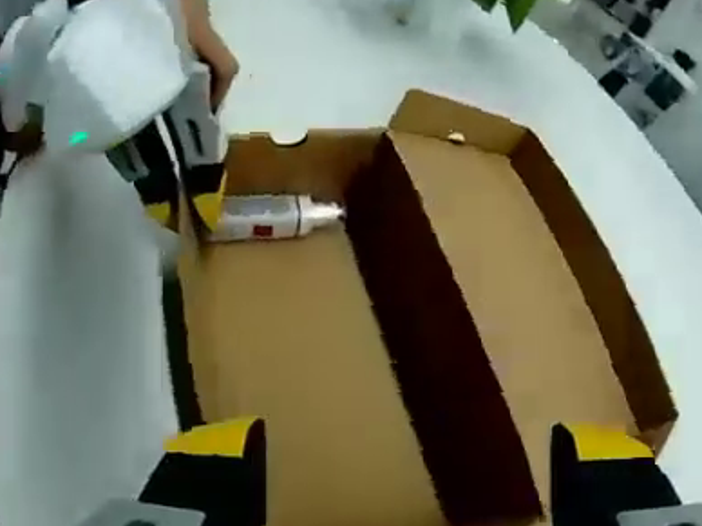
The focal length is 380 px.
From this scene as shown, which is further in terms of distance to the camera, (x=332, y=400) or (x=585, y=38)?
(x=585, y=38)

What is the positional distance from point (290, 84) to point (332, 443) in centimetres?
40.6

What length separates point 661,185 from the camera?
0.57 metres

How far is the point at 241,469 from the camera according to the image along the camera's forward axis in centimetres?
8.2

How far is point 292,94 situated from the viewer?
427mm

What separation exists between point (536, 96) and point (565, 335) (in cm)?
53.3

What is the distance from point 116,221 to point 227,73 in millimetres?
179

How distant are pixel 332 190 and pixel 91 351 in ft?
0.78

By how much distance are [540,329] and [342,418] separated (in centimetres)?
15.1

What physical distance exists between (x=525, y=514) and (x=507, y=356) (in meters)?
0.10

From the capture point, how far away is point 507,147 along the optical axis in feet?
1.12

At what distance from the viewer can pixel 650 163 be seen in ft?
1.99

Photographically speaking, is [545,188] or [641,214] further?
[641,214]

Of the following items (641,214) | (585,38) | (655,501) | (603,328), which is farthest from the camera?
(585,38)

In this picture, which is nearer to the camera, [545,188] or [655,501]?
[655,501]

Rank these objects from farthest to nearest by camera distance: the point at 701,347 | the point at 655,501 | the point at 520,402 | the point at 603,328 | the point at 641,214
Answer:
1. the point at 641,214
2. the point at 701,347
3. the point at 603,328
4. the point at 520,402
5. the point at 655,501

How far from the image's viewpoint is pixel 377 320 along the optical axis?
0.30 m

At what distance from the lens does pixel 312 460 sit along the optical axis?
0.763 ft

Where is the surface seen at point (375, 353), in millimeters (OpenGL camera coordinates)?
(18, -69, -284)

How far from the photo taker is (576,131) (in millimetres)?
566

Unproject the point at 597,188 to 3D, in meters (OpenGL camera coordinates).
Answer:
(0.372, 0.113, -0.484)

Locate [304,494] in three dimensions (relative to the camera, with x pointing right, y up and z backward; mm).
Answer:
(-34, -153, -218)

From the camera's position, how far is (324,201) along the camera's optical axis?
0.33 m
